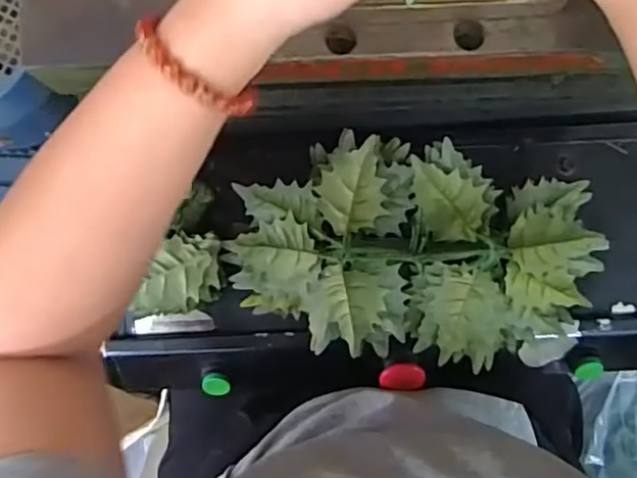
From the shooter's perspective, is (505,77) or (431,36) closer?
(431,36)

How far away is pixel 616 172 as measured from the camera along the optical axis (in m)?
0.525

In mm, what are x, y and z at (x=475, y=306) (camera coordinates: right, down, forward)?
(124, 54, 474)

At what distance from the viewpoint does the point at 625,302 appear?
0.525 metres

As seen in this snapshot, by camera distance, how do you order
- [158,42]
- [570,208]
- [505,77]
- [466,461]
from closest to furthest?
[158,42]
[466,461]
[505,77]
[570,208]

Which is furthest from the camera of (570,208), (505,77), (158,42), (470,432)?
(570,208)

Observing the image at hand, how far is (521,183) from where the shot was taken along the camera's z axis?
1.712ft

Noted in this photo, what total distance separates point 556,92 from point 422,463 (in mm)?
299

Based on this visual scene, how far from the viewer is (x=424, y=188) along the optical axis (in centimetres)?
47.9

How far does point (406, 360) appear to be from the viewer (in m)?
0.526

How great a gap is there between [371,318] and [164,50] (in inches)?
11.61

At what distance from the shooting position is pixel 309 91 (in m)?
0.454

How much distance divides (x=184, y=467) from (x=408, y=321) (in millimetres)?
265

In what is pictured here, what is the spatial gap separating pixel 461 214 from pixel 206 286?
0.683ft

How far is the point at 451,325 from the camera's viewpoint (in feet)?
1.555

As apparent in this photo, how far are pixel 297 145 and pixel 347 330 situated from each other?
6.42 inches

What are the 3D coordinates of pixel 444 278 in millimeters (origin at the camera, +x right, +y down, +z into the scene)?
(100, 31, 479)

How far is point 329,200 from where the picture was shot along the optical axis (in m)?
0.474

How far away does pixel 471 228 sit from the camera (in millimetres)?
458

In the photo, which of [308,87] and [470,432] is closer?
[470,432]

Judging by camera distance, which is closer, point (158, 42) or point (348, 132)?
point (158, 42)

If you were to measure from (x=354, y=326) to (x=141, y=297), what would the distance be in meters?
0.170

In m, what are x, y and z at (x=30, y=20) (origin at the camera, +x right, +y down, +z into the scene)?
(-0.188, -0.142, 0.402)
